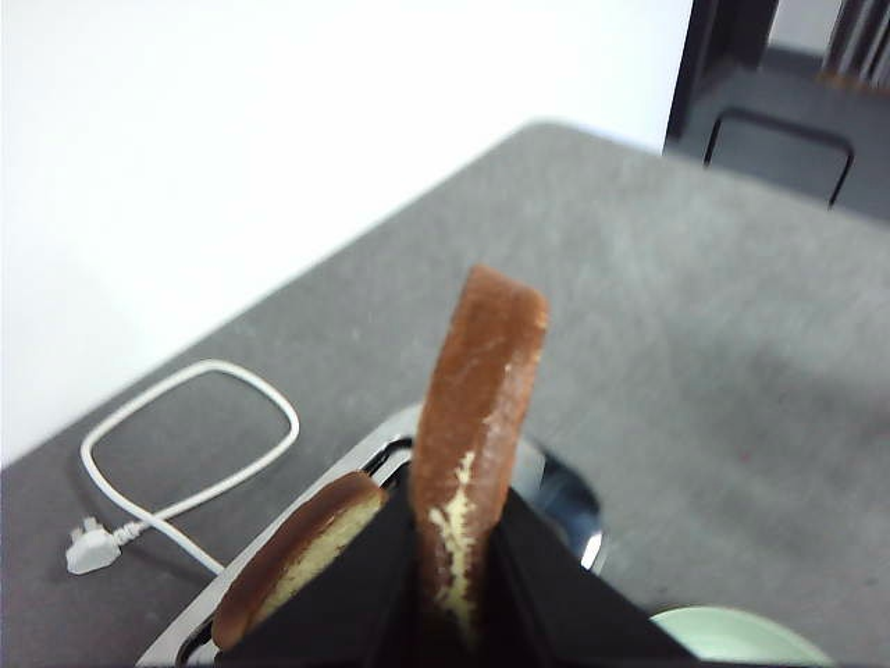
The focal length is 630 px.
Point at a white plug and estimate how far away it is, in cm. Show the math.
Location: (93, 549)
Edge pixels: (69, 570), (107, 531)
Span in pixels = √((107 - 69)² + (570 - 531)²) = 54 px
Real span ≈ 4.2 cm
Distance from the camera = focal length × real span / span in pixels = 630 × 4.2 / 54 = 49.0 cm
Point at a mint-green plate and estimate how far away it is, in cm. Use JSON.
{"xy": [718, 633], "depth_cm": 46.7}
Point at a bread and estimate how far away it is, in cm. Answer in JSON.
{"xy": [310, 539], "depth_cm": 29.0}
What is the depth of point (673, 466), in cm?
58.5
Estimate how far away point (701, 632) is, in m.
0.467
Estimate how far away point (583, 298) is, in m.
0.758
